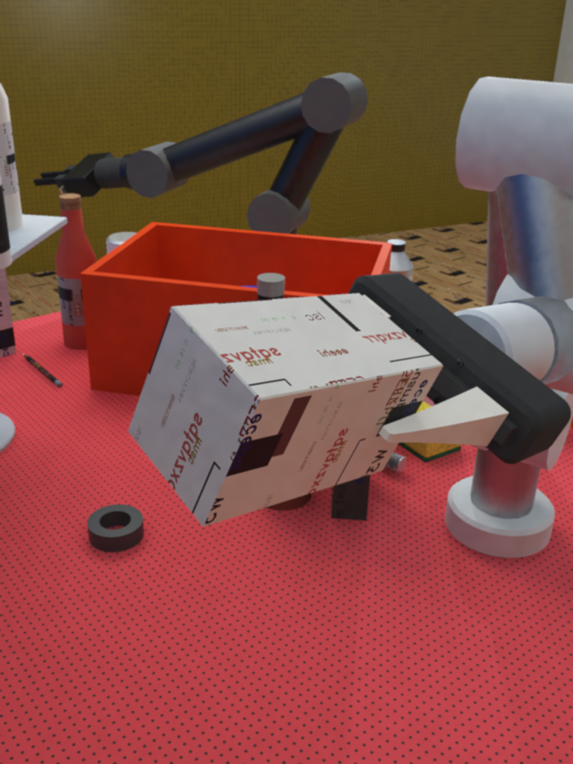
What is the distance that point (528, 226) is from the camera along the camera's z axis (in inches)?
23.24

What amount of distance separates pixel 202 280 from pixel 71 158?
2574mm

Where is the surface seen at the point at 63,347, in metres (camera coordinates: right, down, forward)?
(-0.346, -0.054, 1.253)

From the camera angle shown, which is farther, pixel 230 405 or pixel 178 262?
pixel 178 262

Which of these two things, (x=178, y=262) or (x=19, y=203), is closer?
(x=19, y=203)

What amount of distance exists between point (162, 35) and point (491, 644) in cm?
339.6

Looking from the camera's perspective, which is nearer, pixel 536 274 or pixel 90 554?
pixel 536 274

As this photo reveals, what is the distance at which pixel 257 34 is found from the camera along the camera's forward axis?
3.708 meters

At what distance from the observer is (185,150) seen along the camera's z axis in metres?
1.487

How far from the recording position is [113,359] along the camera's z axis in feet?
3.597

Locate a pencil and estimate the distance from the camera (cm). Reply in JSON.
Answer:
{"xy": [43, 371], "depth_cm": 115.9}

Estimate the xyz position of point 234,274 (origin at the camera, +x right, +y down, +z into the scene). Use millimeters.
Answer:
(-82, -170, 1273)

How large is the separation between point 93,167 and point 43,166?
2.137m

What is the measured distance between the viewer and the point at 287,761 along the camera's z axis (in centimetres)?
60.0

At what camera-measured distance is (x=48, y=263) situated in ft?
12.255

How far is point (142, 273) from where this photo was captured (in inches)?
48.53

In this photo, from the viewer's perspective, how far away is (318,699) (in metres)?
0.652

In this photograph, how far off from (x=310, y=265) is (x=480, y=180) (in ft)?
2.082
